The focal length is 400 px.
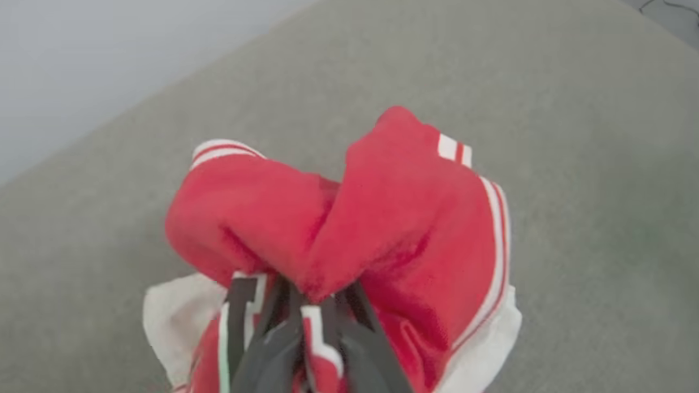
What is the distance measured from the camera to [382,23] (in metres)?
0.369

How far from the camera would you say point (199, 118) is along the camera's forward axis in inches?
11.18

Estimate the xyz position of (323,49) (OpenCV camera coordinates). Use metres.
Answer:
(-0.023, -0.124, 0.340)

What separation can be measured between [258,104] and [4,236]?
0.185 metres

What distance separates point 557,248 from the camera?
0.956ft

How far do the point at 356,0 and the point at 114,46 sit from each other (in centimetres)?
25.9

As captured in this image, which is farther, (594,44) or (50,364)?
(594,44)

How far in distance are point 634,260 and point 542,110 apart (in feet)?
0.445

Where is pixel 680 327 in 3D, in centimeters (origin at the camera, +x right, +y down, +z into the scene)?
(23.9, 9.5, 29.5)

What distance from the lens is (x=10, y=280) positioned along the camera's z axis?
209 millimetres

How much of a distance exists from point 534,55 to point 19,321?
44.5 centimetres

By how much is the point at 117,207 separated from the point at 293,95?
0.490 feet

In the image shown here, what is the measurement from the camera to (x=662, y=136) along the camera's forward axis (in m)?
0.369

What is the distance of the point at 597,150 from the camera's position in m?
0.342

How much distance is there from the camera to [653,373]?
275mm

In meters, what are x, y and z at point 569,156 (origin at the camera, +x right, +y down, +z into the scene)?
(0.173, -0.032, 0.331)

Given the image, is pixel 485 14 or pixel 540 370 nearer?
pixel 540 370

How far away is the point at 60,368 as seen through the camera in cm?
19.2

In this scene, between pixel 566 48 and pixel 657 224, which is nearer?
pixel 657 224

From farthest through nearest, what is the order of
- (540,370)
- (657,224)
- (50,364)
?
(657,224) > (540,370) > (50,364)

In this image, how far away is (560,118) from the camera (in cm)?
34.9

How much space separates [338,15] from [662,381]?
378 mm

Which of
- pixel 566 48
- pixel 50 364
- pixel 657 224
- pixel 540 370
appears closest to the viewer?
pixel 50 364
